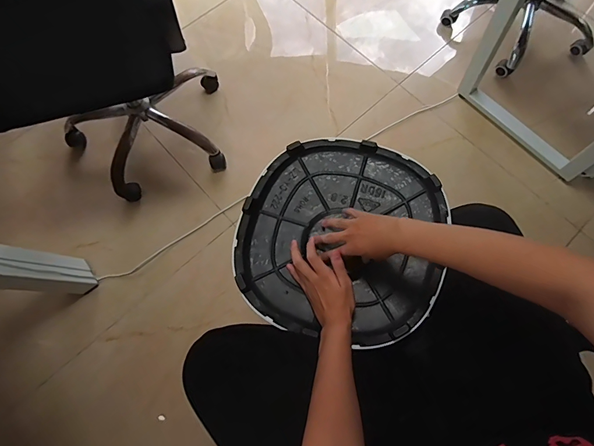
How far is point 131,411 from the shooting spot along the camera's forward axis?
1.114 meters

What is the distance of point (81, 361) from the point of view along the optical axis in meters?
1.197

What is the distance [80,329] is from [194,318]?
359 mm

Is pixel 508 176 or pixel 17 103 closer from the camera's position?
pixel 17 103

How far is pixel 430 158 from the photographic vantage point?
132.4 cm

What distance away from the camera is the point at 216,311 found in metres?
1.182

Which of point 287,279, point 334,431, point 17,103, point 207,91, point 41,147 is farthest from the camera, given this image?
point 41,147

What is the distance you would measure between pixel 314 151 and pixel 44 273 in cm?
85.3

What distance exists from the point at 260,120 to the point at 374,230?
39.09 inches

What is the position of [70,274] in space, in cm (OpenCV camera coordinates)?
(-66.6, 15.0, 117.5)

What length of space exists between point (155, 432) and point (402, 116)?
4.364ft

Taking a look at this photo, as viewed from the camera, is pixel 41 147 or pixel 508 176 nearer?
pixel 508 176

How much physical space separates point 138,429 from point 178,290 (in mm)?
396

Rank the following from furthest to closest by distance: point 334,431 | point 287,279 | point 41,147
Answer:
1. point 41,147
2. point 287,279
3. point 334,431

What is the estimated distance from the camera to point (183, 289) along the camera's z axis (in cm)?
126.4

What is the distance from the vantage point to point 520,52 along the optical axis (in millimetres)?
1311

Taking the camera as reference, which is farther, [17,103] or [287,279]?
[17,103]

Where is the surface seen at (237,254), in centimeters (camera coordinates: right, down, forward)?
(-11.1, 5.9, 72.1)

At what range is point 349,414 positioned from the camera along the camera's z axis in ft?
1.488

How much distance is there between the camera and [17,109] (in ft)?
3.020

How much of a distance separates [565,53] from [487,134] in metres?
0.535

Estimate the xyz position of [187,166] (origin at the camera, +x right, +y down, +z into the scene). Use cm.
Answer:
(-39.1, -21.0, 138.1)

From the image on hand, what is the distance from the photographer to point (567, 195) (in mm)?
1167
